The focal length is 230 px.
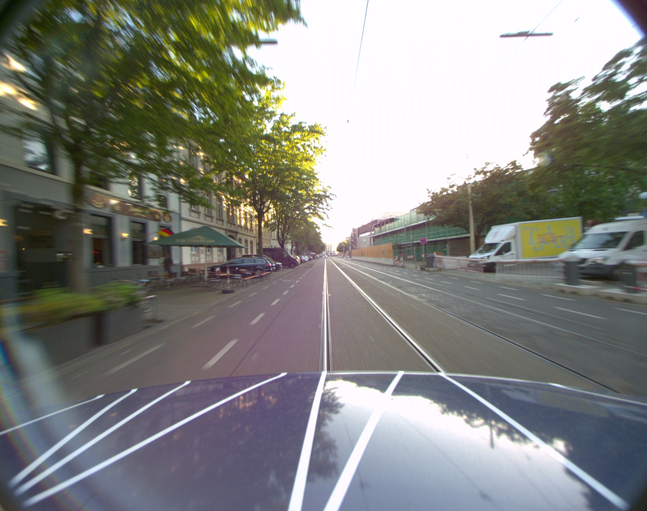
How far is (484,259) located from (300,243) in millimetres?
36271

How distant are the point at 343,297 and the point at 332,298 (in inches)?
17.0

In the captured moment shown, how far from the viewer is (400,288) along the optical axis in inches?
417

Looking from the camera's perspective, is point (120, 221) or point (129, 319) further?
point (120, 221)

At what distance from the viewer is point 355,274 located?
1812cm

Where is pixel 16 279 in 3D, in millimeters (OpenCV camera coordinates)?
(-10543, 734, 7778)

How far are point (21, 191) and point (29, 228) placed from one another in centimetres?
272

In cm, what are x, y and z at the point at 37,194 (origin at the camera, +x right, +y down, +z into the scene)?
(-1067, -234, 844)

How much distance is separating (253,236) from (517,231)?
96.1 feet

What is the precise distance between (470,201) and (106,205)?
24.7m

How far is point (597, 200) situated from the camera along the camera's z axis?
1916 centimetres

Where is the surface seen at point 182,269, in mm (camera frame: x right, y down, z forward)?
(-10470, 826, 16678)

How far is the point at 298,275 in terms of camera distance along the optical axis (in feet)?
63.2

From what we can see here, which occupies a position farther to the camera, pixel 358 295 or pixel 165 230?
pixel 165 230

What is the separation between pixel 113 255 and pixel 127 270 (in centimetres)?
110

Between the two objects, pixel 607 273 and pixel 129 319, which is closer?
pixel 129 319

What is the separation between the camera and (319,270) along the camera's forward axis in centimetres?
2369

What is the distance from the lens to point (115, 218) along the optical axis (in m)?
11.5

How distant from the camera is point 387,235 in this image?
172 ft

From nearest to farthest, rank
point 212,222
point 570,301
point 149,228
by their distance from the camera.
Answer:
point 570,301
point 149,228
point 212,222

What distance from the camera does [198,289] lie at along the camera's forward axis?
11713 millimetres

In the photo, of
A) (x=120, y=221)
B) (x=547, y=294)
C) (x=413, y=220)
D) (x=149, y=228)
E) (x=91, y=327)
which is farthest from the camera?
(x=413, y=220)

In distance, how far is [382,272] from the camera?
19147 mm
